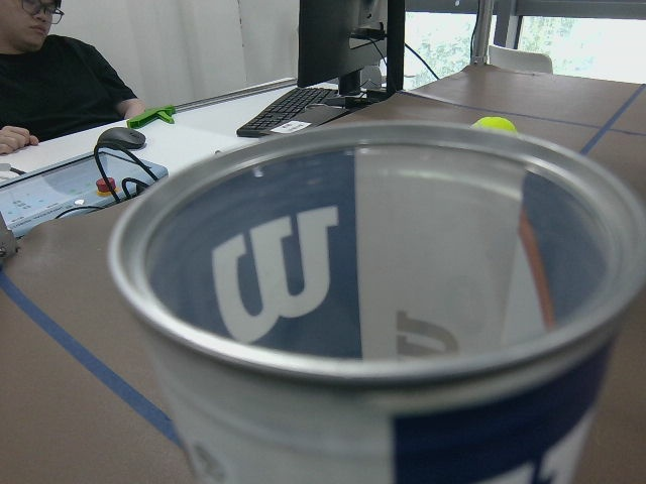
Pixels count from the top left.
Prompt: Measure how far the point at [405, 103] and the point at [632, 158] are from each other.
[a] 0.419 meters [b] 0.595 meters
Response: [a]

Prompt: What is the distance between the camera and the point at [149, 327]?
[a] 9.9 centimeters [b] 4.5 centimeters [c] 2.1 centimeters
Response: [a]

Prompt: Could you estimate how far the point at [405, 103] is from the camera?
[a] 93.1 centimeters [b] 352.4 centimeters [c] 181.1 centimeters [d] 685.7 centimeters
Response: [a]

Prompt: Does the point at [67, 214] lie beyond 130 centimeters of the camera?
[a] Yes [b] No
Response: [b]

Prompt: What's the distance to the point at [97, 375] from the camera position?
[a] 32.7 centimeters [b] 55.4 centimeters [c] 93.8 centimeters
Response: [a]

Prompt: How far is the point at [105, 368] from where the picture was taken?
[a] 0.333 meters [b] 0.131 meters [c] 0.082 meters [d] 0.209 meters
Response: [a]

